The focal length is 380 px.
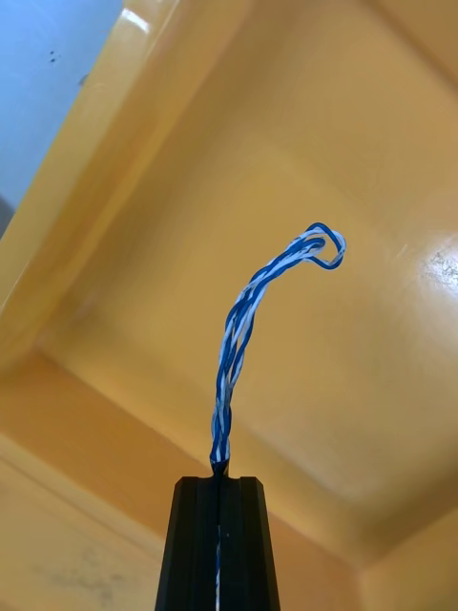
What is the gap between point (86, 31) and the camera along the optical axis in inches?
7.33

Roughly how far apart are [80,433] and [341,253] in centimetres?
18.7

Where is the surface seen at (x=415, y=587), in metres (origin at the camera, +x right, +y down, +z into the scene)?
(0.134, 0.194, 0.256)

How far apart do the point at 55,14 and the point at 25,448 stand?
223 millimetres

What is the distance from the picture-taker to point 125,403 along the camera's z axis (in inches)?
10.26

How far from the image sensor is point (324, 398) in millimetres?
242

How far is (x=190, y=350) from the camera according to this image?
241mm

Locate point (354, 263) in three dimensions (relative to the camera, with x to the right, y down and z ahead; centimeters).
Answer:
(7.5, -2.4, 21.0)

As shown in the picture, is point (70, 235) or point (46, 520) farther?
point (46, 520)

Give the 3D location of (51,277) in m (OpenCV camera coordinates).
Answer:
(-0.096, -0.016, 0.213)

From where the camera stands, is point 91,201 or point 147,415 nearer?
point 91,201

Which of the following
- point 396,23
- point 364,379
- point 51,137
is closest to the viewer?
point 396,23

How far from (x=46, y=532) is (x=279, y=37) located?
0.39 metres

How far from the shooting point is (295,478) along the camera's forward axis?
26.7 centimetres

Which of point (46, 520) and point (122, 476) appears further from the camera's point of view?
point (46, 520)

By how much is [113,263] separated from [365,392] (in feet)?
0.58

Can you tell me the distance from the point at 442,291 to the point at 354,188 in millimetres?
77

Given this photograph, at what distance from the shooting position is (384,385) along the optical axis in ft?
0.77

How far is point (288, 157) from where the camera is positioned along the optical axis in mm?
195

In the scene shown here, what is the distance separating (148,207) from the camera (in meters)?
0.21

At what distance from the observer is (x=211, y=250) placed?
21.7 centimetres

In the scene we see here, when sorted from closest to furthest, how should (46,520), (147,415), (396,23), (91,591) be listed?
(396,23), (147,415), (46,520), (91,591)

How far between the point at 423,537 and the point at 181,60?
0.34 meters
